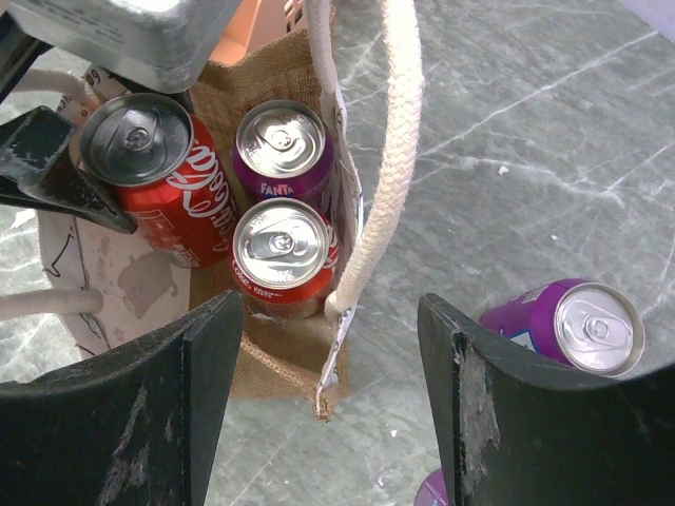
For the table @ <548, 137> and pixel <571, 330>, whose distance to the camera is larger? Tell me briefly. Comparing the table @ <548, 137> with pixel <571, 330>, the object at greater depth is the table @ <548, 137>.
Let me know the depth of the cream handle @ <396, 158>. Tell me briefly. From the lens, the cream handle @ <396, 158> is about 4.9 inches away.
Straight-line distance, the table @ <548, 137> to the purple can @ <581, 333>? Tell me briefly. The distance of the table @ <548, 137> from the purple can @ <581, 333> is about 9.2 inches.
